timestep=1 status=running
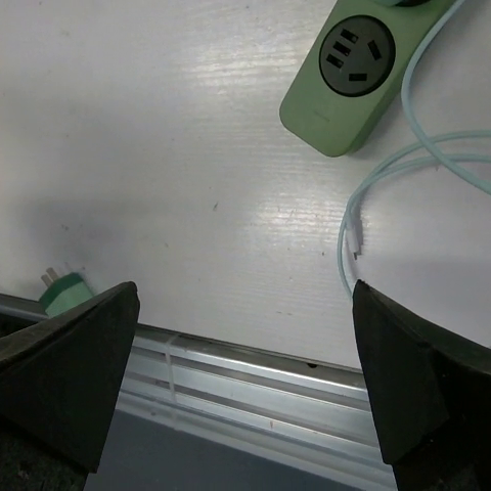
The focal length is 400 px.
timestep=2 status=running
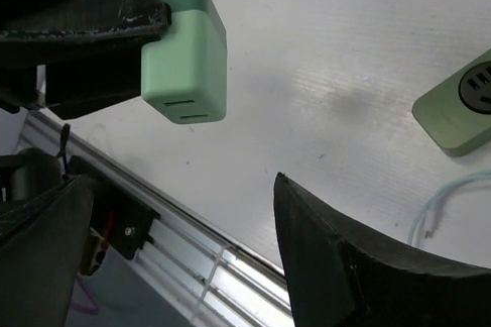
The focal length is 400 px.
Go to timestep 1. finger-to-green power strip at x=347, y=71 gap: 4.8in
